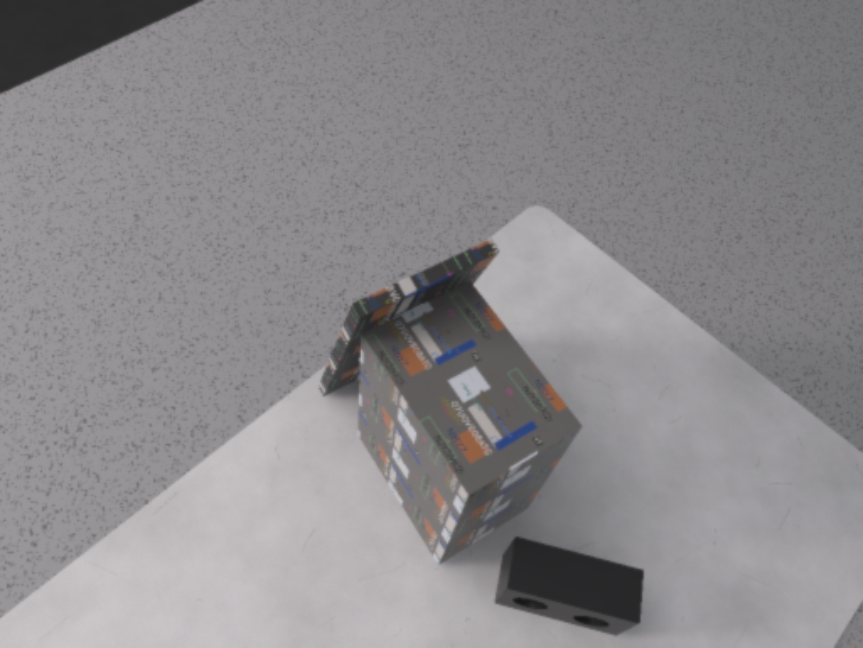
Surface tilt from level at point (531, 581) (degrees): 0
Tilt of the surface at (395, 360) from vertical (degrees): 90
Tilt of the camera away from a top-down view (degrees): 32
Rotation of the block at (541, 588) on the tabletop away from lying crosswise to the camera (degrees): 13
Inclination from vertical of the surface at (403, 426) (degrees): 0
